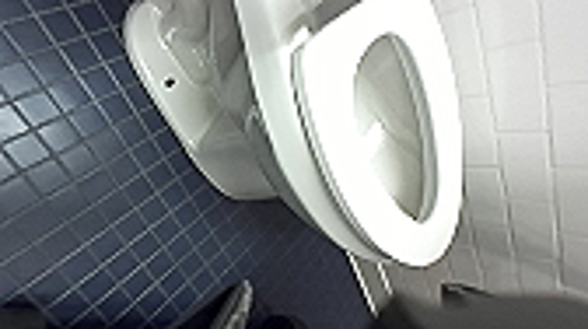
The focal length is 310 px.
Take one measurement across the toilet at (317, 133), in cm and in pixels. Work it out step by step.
True size ≈ 54.7 cm
Edges: (176, 133), (460, 133)
Size in the image = 460 − 176 = 284 px
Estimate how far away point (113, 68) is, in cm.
58.8
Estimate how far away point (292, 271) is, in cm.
89.1
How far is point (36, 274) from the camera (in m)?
0.51
